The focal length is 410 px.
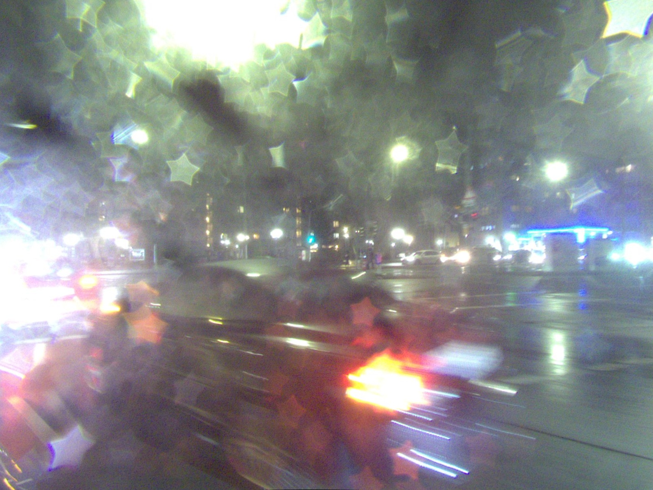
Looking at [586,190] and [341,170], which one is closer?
[341,170]

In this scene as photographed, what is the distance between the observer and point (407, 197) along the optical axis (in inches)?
2150

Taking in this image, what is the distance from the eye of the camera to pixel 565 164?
79105 millimetres

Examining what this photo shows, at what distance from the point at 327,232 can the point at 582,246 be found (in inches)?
1424

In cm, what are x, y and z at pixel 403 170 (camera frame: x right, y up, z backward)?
(1235, 1168, -6549)

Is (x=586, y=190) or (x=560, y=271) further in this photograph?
(x=586, y=190)

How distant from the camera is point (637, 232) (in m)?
81.5

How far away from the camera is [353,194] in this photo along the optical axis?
75.2 metres

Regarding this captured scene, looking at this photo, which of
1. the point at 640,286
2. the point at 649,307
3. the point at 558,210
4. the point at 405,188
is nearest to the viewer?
the point at 649,307

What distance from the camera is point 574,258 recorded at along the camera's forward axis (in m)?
22.0

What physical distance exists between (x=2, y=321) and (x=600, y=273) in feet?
82.2

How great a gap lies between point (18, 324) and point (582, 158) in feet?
307

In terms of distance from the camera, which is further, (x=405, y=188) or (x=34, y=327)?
(x=405, y=188)

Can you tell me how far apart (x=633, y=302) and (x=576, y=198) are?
80.5 m

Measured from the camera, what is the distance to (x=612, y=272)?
2205 centimetres

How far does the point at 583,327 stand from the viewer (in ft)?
25.6

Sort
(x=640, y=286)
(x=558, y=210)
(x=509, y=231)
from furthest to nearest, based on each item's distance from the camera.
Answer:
(x=558, y=210) → (x=509, y=231) → (x=640, y=286)

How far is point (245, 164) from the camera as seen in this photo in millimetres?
45231

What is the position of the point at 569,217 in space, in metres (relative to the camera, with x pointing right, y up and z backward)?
(46.20, 5.17, -79.21)

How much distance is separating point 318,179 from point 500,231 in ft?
110

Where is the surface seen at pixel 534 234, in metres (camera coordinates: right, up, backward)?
(37.67, 1.96, -75.04)

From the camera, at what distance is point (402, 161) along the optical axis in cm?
5693

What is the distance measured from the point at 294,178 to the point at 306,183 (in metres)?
2.75
